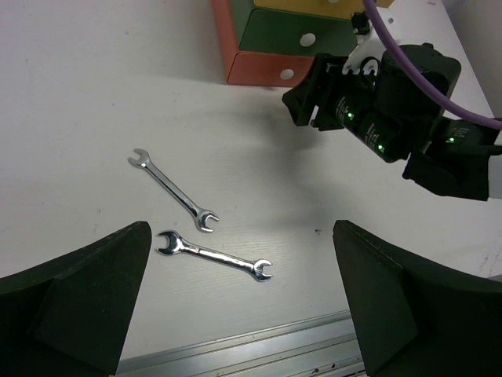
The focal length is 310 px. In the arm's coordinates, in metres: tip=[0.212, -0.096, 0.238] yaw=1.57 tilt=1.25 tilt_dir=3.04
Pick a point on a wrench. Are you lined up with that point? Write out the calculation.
Wrench: at (199, 214)
Spot straight below the gripper: (188, 274)
Offset right in the picture ~ 0.009 m
Offset up in the picture ~ 0.078 m
Picture right, in the arm's axes = (cos(yaw), sin(yaw)) = (cos(1.57), sin(1.57)) = (0.001, 1.000)
Picture up, in the arm's axes = (-sin(yaw), cos(yaw)) = (-1.000, 0.001)
Move = offset right * picture right + offset up * picture up = 0.009 * (0.001, 1.000) + 0.078 * (-1.000, 0.001) = (-0.078, 0.009) m
New position = tip + move = (0.212, -0.096) + (-0.078, 0.009) = (0.134, -0.087) m
Length of the move = sqrt((-0.078)**2 + 0.009**2) = 0.079 m
Lined up (within 0.02 m)? 0.079 >= 0.02, so no
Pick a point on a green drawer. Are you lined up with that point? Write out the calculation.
Green drawer: at (263, 29)
Spot straight below the gripper: (188, 274)
Offset right in the picture ~ 0.067 m
Offset up in the picture ~ 0.306 m
Picture right, in the arm's axes = (cos(yaw), sin(yaw)) = (cos(1.57), sin(1.57)) = (0.001, 1.000)
Picture up, in the arm's axes = (-sin(yaw), cos(yaw)) = (-1.000, 0.001)
Move = offset right * picture right + offset up * picture up = 0.067 * (0.001, 1.000) + 0.306 * (-1.000, 0.001) = (-0.306, 0.067) m
New position = tip + move = (0.212, -0.096) + (-0.306, 0.067) = (-0.094, -0.029) m
Length of the move = sqrt((-0.306)**2 + 0.067**2) = 0.313 m
Lined up (within 0.02 m)? 0.313 >= 0.02, so no
